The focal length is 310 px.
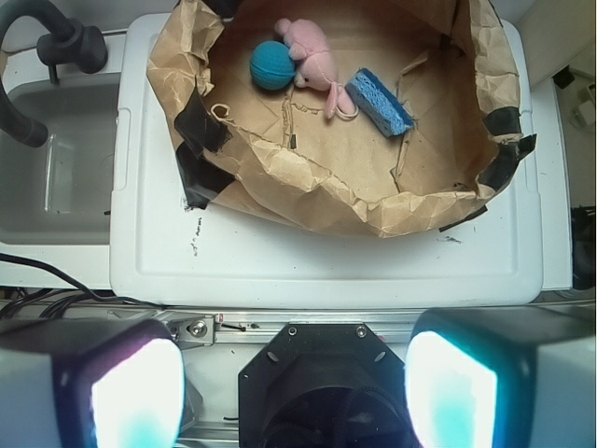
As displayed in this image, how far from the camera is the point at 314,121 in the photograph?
0.30m

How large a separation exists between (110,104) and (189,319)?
265mm

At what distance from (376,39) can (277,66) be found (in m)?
0.11

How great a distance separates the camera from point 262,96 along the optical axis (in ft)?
1.00

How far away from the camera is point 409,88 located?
1.004 ft

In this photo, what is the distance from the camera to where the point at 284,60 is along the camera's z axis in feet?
0.94

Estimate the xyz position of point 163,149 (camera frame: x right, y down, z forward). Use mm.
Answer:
(-123, -81, 314)

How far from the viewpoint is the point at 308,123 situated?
0.988 ft

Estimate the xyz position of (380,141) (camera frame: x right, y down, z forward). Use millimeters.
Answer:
(95, -86, 301)

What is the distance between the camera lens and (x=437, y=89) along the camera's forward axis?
0.30 metres

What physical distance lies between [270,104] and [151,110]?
127mm

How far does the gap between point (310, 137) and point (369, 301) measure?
17.1cm

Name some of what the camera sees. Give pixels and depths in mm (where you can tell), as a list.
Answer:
- paper basin (307, 182)
- pink bunny (312, 52): 285 mm
- blue ball (271, 66): 286 mm
- blue sponge (381, 102): 287 mm

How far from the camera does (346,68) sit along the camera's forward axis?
0.31 metres

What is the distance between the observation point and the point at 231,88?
30.6cm
